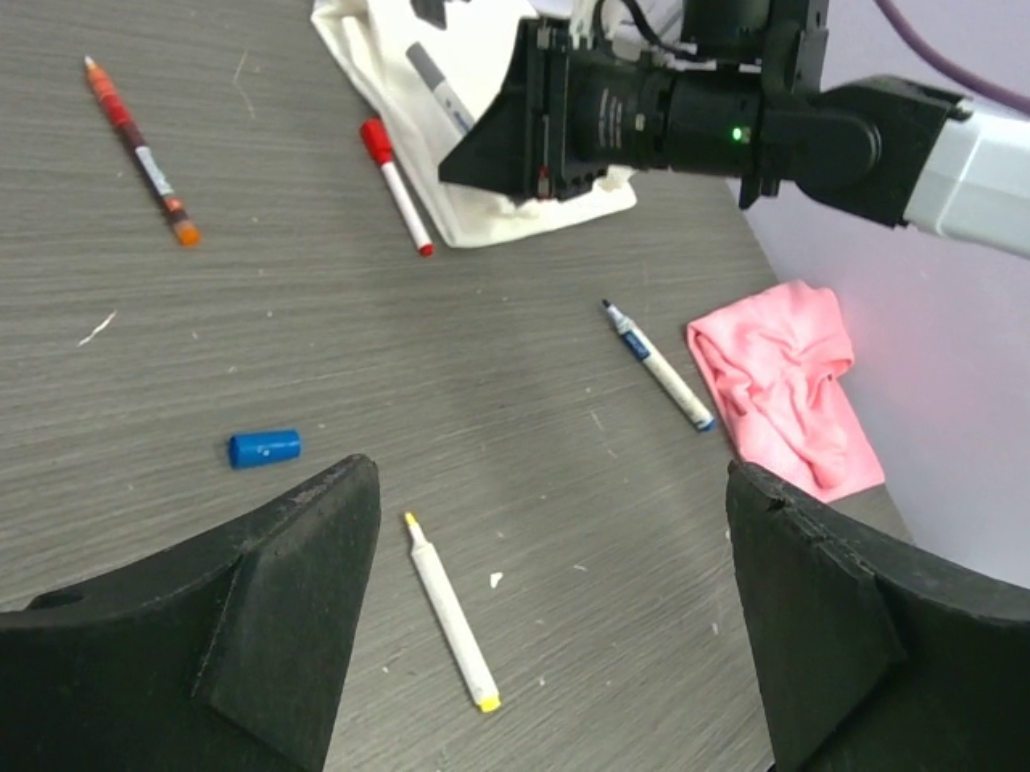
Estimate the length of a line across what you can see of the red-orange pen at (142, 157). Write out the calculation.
Physical size ≈ 12.1 cm
Endpoints: (85, 59), (194, 245)
Size in pixels = √((194 - 85)² + (245 - 59)²) = 216 px
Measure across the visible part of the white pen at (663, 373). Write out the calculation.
Physical size ≈ 13.8 cm
Endpoints: (602, 301), (710, 429)
Size in pixels = √((710 - 602)² + (429 - 301)²) = 167 px
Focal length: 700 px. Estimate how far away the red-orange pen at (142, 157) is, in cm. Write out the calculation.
Depth = focal length × physical size / size in pixels = 700 × 12.1 / 216 = 39.2 cm
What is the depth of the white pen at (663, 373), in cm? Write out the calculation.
Depth = focal length × physical size / size in pixels = 700 × 13.8 / 167 = 57.8 cm
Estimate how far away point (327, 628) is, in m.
0.117
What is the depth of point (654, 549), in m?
0.493
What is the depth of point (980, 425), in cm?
71.1
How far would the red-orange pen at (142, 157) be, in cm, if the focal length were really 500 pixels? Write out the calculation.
Depth = focal length × physical size / size in pixels = 500 × 12.1 / 216 = 28.0 cm
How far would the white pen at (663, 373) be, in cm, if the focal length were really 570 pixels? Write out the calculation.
Depth = focal length × physical size / size in pixels = 570 × 13.8 / 167 = 47.1 cm
